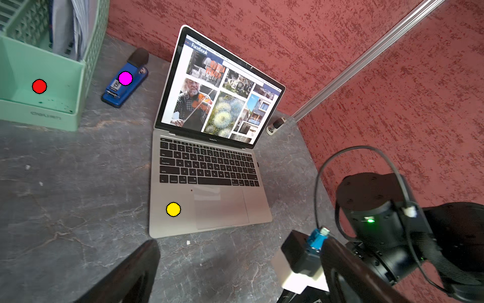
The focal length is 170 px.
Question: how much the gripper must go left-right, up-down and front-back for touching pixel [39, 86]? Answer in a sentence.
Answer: It's 33.2 cm left, 4.9 cm up and 23.3 cm forward.

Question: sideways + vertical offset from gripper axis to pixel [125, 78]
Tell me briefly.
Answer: Just 24.2 cm left and 5.2 cm up.

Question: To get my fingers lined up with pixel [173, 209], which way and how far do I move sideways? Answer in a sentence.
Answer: I'd say 12.8 cm left.

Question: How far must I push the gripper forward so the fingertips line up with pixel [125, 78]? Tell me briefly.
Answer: Still 32.3 cm.

